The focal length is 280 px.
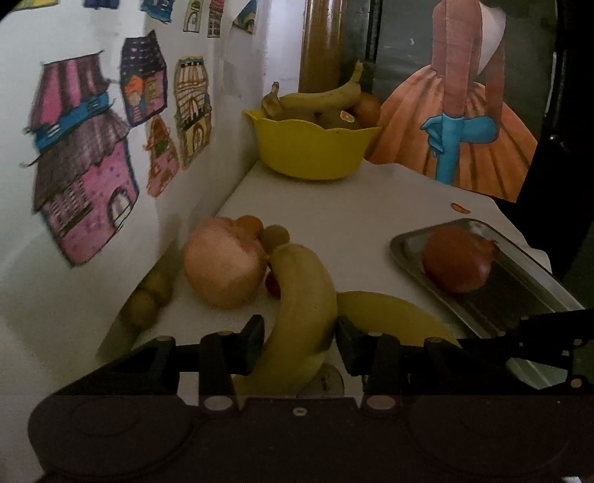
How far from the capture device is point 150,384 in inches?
2.40

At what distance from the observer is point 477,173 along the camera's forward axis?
727 mm

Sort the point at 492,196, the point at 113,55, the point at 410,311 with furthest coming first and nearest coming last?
the point at 492,196 → the point at 410,311 → the point at 113,55

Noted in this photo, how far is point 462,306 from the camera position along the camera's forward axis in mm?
232

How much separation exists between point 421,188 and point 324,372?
1.355 ft

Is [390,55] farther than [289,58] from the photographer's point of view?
Yes

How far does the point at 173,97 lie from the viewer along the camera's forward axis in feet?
0.600

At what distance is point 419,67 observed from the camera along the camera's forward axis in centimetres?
57.3

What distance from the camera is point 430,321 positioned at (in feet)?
0.566

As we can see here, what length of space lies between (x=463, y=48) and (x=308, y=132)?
2.082ft

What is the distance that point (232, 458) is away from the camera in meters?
0.041

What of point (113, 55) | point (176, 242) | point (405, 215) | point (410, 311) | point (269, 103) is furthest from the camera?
point (269, 103)

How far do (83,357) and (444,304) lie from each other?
0.930 ft

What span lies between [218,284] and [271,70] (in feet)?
1.551

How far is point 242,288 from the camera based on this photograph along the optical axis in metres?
0.193

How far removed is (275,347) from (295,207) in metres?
0.250

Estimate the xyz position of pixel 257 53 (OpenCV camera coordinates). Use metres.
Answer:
(-0.072, -0.351, 0.383)

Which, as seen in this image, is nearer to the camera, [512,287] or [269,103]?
[512,287]

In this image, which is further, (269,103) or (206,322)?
(269,103)

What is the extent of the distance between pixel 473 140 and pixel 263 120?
675mm

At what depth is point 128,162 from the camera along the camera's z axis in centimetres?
14.7

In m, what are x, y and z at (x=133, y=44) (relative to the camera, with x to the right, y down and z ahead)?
(-0.104, -0.133, 0.112)

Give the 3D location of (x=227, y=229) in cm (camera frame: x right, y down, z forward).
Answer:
(-5.3, -2.0, 19.8)
